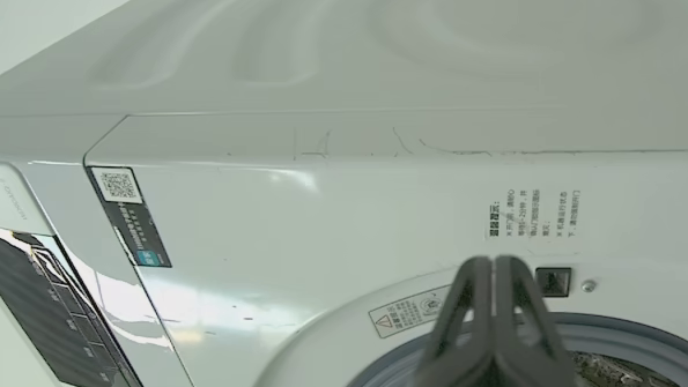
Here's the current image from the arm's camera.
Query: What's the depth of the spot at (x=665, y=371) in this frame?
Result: I'd estimate 0.353 metres.
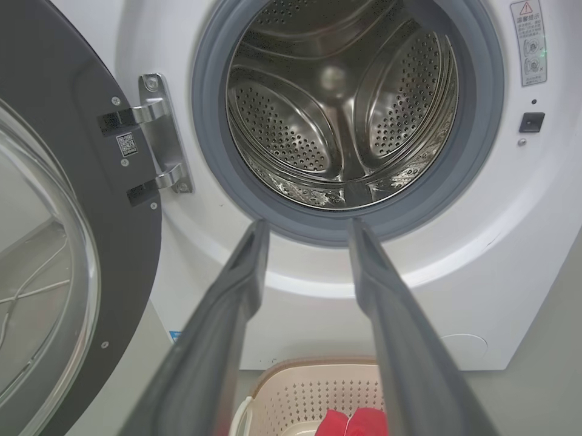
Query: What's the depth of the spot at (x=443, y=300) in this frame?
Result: I'd estimate 0.436 metres.
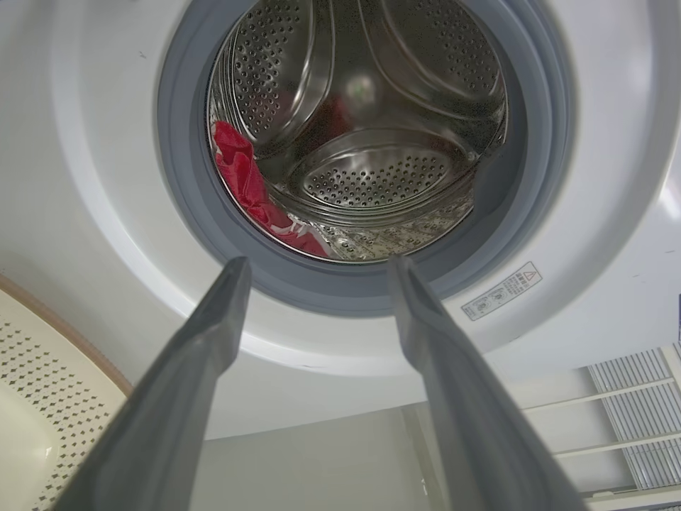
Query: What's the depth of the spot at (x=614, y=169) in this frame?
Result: I'd estimate 0.281 metres.
